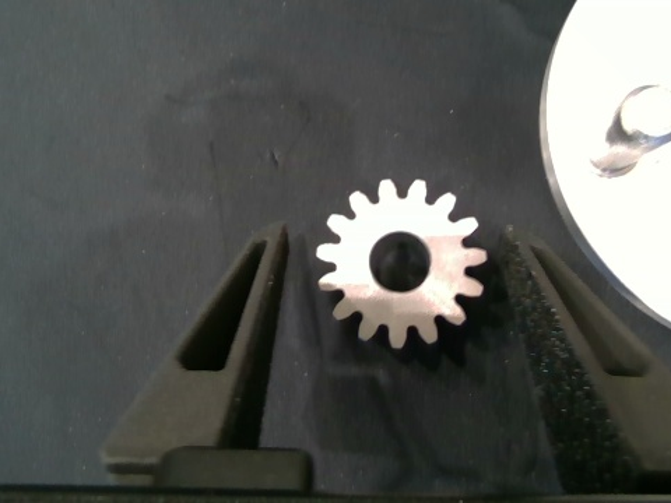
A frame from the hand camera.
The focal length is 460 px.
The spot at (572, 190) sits 123 millimeters from the camera.
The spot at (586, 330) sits 87 millimeters from the camera.
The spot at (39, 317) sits 150 millimeters from the camera.
